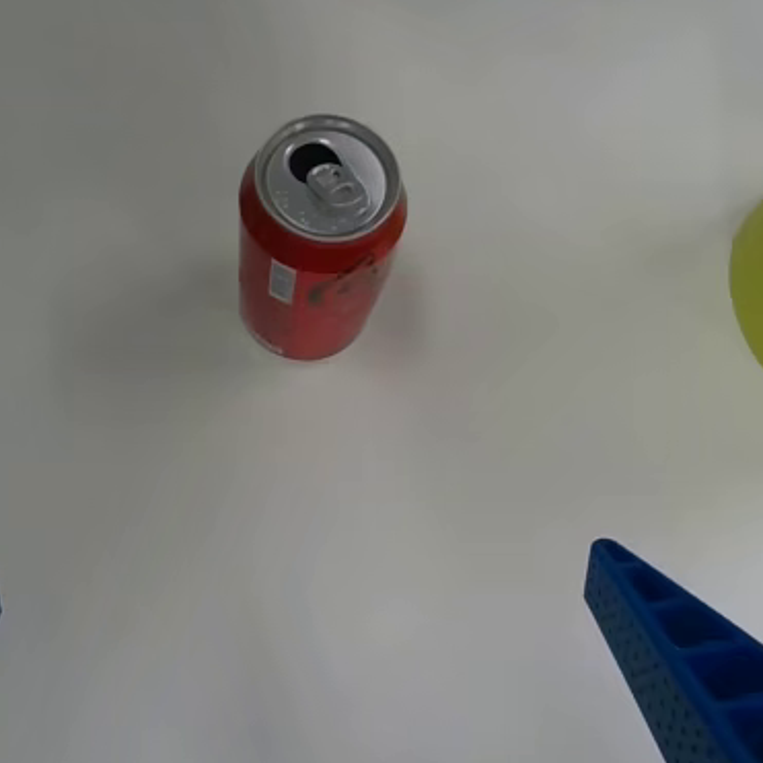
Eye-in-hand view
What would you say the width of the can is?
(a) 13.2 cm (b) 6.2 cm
b
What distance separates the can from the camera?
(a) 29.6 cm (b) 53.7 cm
a
